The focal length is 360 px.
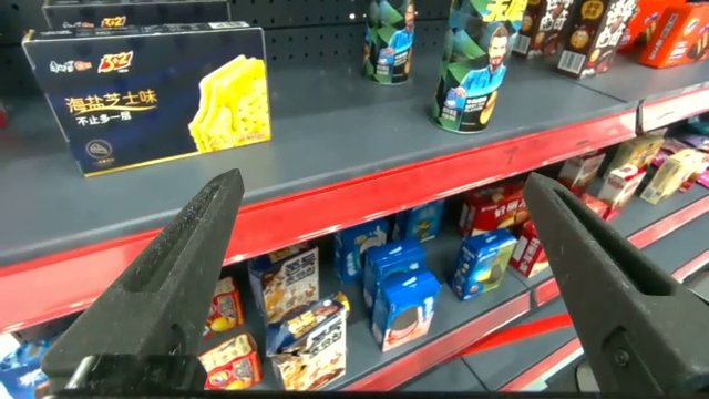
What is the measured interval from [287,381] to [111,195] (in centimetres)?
35.0

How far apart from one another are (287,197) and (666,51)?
75.8 centimetres

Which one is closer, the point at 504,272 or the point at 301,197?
the point at 301,197

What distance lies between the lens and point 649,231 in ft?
3.045

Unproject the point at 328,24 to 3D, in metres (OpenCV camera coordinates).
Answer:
(-0.034, -0.265, 0.529)

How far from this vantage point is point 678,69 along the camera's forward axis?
2.078 feet

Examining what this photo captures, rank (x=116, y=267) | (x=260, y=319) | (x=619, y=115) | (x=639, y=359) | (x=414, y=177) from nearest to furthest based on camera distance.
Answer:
1. (x=639, y=359)
2. (x=116, y=267)
3. (x=414, y=177)
4. (x=619, y=115)
5. (x=260, y=319)

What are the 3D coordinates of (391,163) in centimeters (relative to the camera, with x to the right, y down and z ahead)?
(3.5, -3.6, 31.4)

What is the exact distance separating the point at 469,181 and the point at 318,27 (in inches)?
13.03

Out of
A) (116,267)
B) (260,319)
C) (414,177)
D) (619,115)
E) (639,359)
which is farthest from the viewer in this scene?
(260,319)

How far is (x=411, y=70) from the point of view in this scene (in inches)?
21.23

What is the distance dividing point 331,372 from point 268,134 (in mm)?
396

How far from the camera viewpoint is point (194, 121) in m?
0.295

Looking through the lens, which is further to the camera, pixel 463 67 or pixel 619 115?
pixel 619 115

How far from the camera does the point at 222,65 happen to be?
0.928 ft

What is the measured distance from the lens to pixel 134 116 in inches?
10.73

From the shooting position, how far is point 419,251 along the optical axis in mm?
641

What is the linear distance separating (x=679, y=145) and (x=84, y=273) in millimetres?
1443

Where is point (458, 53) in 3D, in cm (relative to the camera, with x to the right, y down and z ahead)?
(10.3, -14.6, 34.6)

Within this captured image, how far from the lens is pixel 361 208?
0.305m

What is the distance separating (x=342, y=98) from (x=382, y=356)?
0.428 m

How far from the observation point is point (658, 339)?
6.9 centimetres

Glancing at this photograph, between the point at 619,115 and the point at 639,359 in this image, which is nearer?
the point at 639,359
